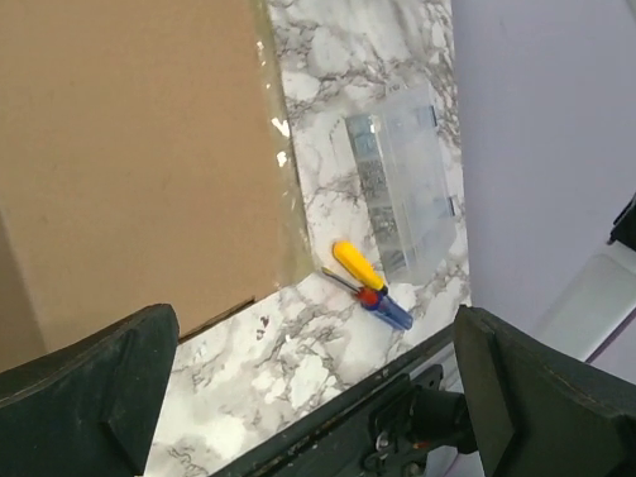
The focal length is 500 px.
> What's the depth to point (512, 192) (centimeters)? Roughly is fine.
Around 80cm
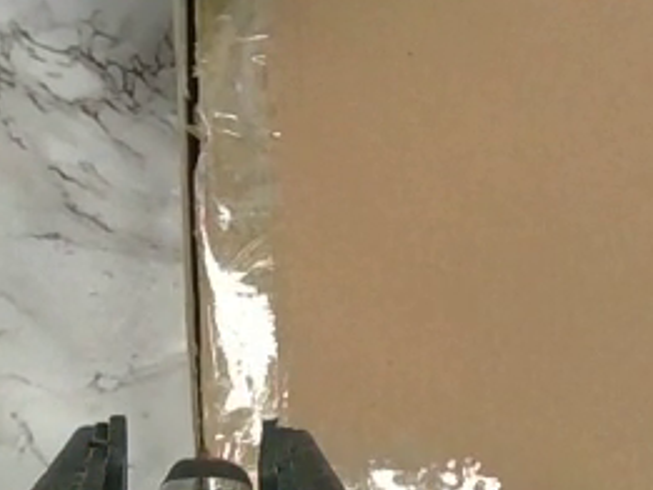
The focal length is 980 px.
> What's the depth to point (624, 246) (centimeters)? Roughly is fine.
Around 26cm
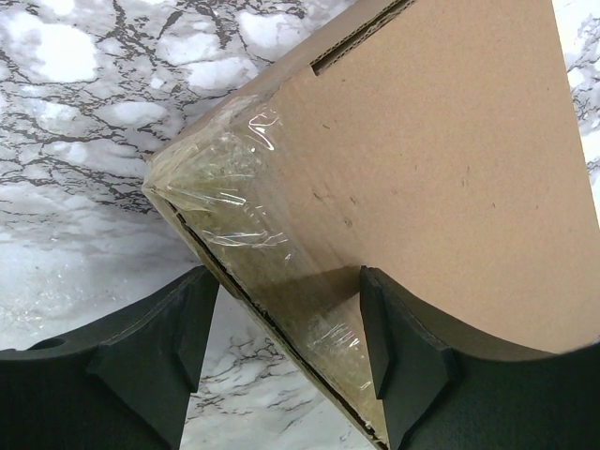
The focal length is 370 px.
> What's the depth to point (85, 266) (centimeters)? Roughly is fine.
Around 16cm
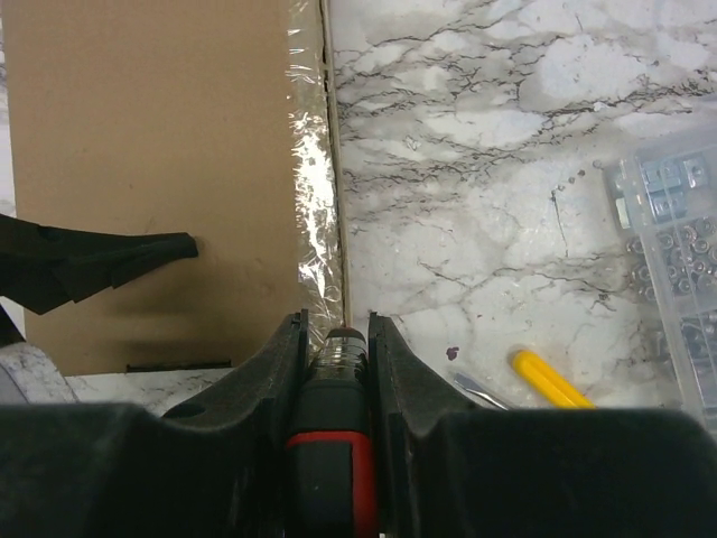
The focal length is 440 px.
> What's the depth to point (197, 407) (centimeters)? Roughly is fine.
Around 8cm
